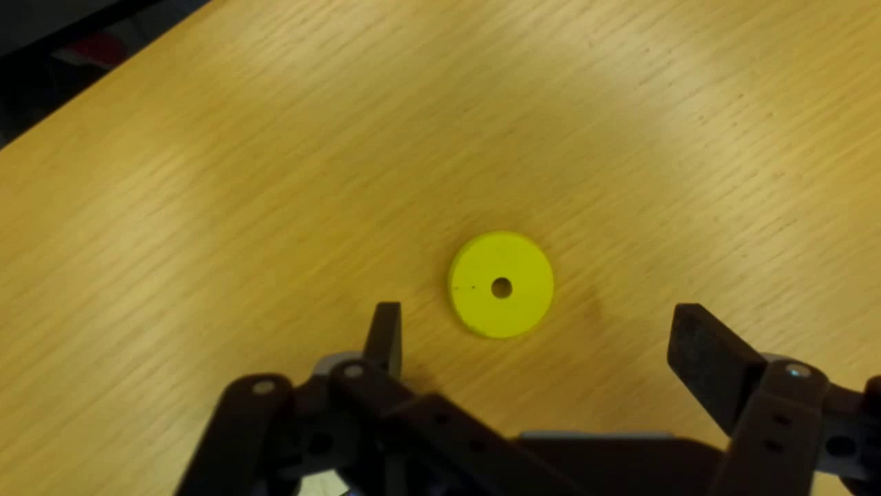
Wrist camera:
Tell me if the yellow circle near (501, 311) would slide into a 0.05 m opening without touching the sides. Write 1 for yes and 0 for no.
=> 1
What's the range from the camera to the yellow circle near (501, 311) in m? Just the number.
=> 0.174
